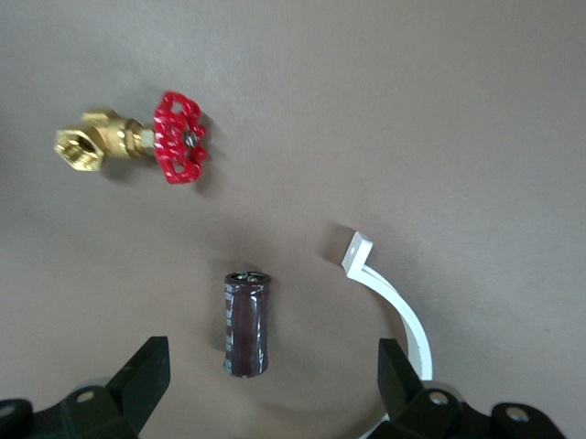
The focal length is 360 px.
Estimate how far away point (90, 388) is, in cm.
10.8
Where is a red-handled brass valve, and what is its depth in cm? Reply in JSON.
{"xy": [138, 141], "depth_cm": 19.6}
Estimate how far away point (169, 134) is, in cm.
17.9
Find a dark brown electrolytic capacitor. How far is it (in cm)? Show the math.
Location: (245, 322)
Endpoints: (244, 377), (248, 272)
Size in pixels = √((248 − 244)² + (377 − 272)²) = 105 px
True size ≈ 6.7 cm
Distance from the camera = focal length × true size / size in pixels = 360 × 6.7 / 105 = 23.0 cm
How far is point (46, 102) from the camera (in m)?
0.22
